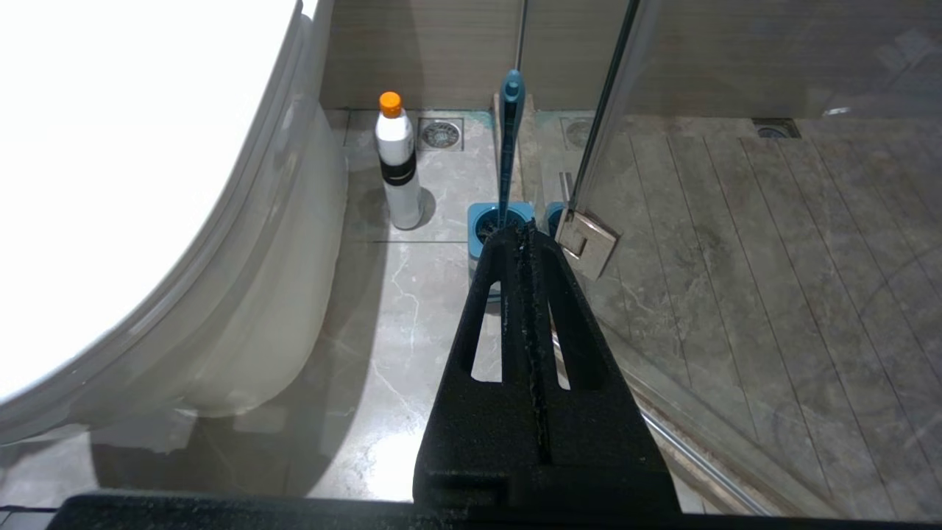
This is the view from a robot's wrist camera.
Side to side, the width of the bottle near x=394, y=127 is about 5.2 centimeters.
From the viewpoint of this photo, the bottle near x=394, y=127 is 66.6 centimeters away.
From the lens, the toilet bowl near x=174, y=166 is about 38.7 centimeters away.
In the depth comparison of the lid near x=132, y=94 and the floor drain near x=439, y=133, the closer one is the lid.
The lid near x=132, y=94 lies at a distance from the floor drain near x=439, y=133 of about 56.4 centimeters.
